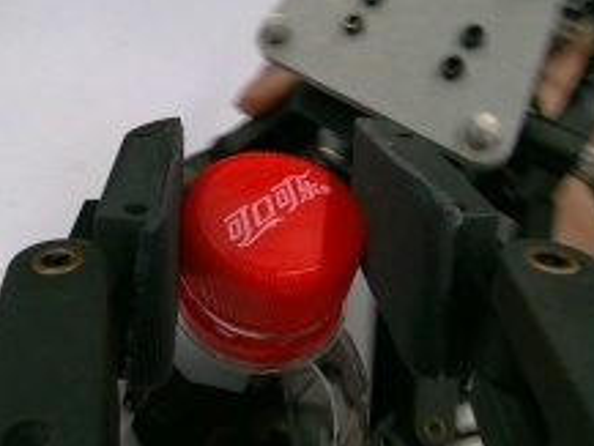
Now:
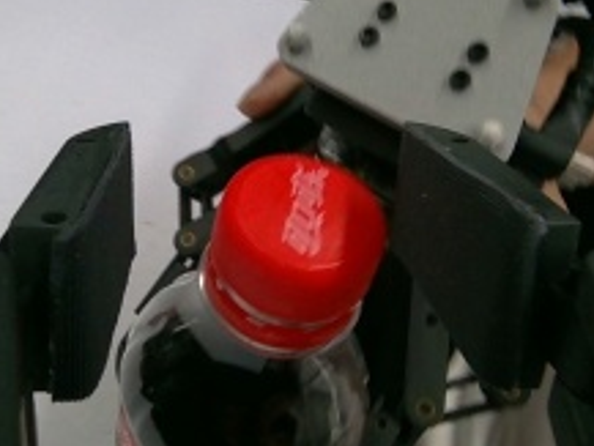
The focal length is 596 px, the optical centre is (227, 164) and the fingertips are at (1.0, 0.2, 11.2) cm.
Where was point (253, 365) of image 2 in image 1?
[234, 384]
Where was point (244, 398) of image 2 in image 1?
[233, 417]
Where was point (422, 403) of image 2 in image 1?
[431, 421]
